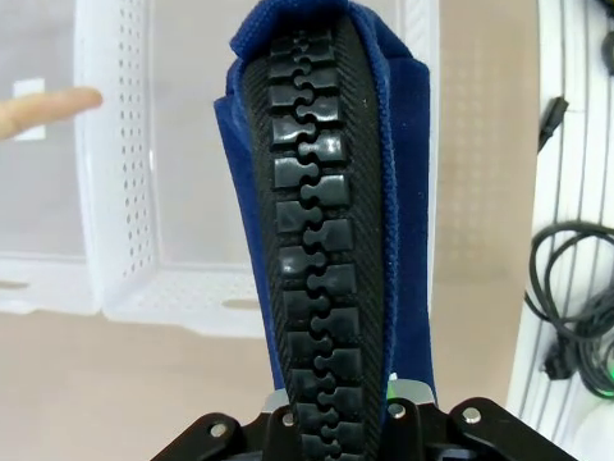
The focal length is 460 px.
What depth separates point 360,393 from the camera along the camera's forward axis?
0.076 m

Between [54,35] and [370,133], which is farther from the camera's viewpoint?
[54,35]

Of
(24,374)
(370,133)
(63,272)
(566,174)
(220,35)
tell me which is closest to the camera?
(370,133)

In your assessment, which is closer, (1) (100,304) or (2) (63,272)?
(1) (100,304)

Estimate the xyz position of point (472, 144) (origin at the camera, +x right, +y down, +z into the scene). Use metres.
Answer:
(0.120, -0.062, 0.317)

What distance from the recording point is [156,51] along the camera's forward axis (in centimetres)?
31.9

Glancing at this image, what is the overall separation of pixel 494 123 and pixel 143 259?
0.277 m

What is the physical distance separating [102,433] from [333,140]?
1.509 ft

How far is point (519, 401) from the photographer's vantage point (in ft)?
1.691

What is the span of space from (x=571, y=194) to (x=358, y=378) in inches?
18.52

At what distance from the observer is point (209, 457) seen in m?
0.094

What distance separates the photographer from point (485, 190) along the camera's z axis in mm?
323

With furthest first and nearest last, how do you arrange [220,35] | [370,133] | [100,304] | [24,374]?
[24,374] > [220,35] > [100,304] > [370,133]

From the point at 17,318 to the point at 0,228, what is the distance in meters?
0.092

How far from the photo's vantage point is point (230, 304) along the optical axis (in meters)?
0.305

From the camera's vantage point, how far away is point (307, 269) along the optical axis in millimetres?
72

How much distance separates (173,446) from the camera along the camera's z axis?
9.7 centimetres

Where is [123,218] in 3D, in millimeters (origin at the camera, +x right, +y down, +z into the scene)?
(-128, -8, 306)

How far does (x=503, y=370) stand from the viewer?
0.355m

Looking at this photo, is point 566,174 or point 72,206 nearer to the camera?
point 72,206

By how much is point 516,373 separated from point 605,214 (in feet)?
0.707

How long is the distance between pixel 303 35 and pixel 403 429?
0.273ft

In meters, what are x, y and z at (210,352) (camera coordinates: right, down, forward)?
(-0.081, 0.102, 0.374)
